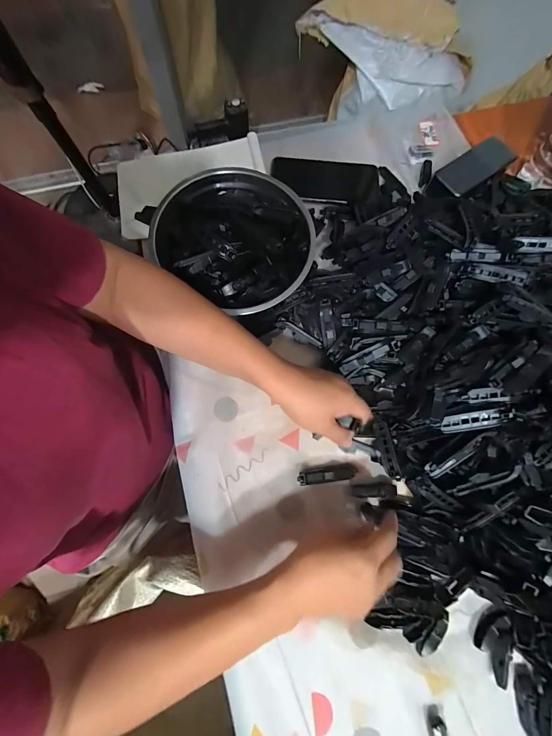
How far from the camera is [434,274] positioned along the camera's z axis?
392mm

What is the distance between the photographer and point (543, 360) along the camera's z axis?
0.318 meters

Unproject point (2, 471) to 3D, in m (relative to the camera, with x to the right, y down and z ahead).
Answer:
(-0.175, 0.066, 0.196)

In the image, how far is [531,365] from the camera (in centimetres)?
31.1

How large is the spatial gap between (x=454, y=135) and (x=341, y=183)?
0.660 ft

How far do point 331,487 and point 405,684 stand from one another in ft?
0.681

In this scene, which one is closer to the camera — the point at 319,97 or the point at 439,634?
the point at 439,634

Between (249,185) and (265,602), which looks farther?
(249,185)

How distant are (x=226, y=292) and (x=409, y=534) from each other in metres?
0.359

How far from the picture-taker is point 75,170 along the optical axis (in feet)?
2.747

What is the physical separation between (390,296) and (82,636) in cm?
48.5

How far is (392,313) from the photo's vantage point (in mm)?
395

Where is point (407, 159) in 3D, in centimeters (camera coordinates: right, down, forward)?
(21.5, -34.2, 50.1)

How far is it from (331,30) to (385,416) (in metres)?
1.106

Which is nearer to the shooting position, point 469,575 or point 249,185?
point 469,575

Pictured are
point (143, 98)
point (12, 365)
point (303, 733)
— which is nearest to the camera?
point (12, 365)

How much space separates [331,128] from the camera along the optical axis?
0.509 meters

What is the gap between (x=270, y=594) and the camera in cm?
26.6

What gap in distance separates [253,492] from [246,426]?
3.08 inches

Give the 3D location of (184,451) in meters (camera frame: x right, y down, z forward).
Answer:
(-0.113, 0.104, 0.380)

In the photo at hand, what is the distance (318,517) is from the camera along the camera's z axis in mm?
365

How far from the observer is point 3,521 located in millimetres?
191

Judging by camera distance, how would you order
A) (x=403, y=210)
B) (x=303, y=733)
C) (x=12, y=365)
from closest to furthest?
(x=12, y=365)
(x=303, y=733)
(x=403, y=210)
